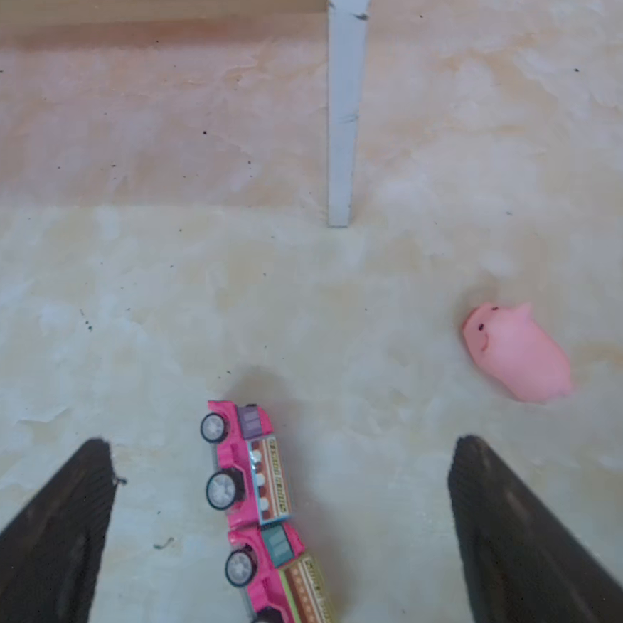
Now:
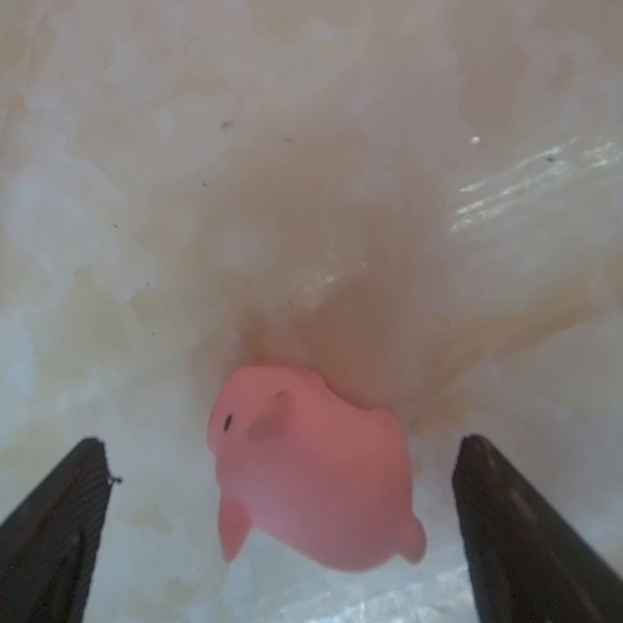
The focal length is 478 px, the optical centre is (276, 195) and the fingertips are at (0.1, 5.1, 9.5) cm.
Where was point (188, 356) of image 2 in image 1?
[451, 293]
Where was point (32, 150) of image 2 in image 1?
[405, 172]
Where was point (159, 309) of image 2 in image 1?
[444, 266]
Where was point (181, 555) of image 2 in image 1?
[407, 380]
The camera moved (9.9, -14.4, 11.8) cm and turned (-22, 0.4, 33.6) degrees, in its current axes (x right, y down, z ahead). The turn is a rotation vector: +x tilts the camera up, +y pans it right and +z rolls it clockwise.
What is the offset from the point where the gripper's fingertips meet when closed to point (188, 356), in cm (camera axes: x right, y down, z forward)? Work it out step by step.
Match in image 1: (451, 293)
Lens distortion: small
Without the rotation = (451, 293) rotated by (22, -0.4, -33.6) degrees = (425, 0)
Disparity in y = 0 - 356 = -356 px
Pixels from centre = 0 - 195 = -195 px
Depth = (focal length × move down - pixels from centre × move ahead) / disparity = (478 × (-14.4) - (-195) × 11.8) / (-356) = (-6883.2 - (-2301)) / (-356) = -4582.2 / (-356) = 12.9 cm
Right of the camera ≈ -2.4 cm
Down from the camera ≈ 4.1 cm
From the fingertips = (right, down, depth) - fingertips = (-2.4, 4.1, 12.9) - (0.1, 5.1, 9.5) = (-2.5, -1.0, 3.4) cm
Would the fingertips close on that exact spot? no
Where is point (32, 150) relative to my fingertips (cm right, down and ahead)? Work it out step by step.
Match in image 1: (405, 172)
Lens distortion: small
Without the rotation = (405, 172) rotated by (22, -0.4, -33.6) degrees = (322, -94)
Disparity in x = 322 - 32 = 290 px
Pixels from centre = 322 - 276 = 46 px
Depth = (focal length × move right - pixels from centre × move ahead) / disparity = (478 × 9.9 - 46 × 11.8) / 290 = (4732.2 - 542.8) / 290 = 4189.4 / 290 = 14.4 cm
Right of the camera = (x - centre x) × depth / focal length = (32 - 276) × 14.4 / 478 = -7.4 cm
Down from the camera = (y - centre y) × depth / focal length = (150 - 195) × 14.4 / 478 = -1.4 cm
From the fingertips = (right, down, depth) - fingertips = (-7.4, -1.4, 14.4) - (0.1, 5.1, 9.5) = (-7.5, -6.5, 4.9) cm
Would the fingertips close on that exact spot? no
